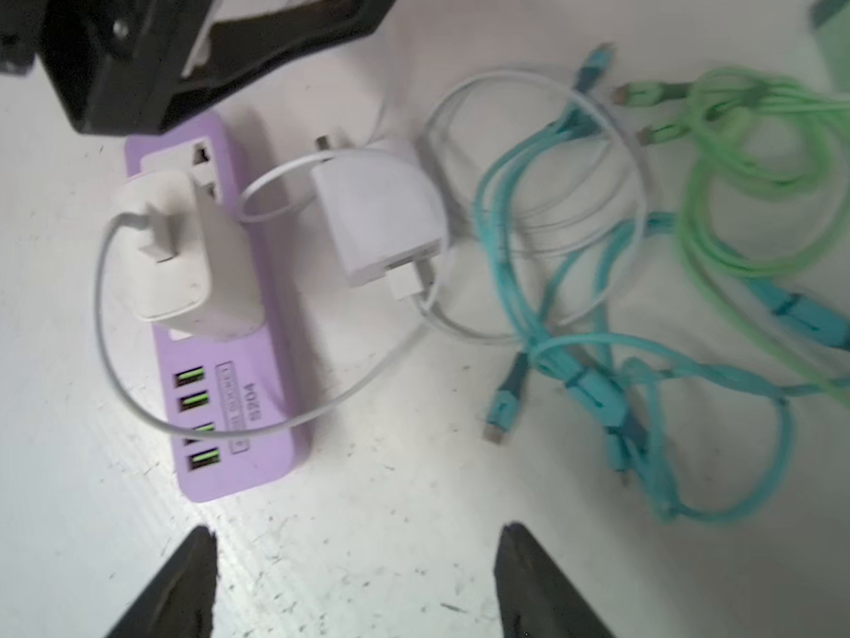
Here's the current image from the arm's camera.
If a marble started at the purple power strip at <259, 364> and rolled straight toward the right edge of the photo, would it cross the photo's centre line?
Yes.
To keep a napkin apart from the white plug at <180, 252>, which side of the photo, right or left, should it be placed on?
Right.
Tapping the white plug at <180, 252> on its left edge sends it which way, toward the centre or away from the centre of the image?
Toward the centre.
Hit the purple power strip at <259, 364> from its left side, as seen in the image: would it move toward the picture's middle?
Yes.
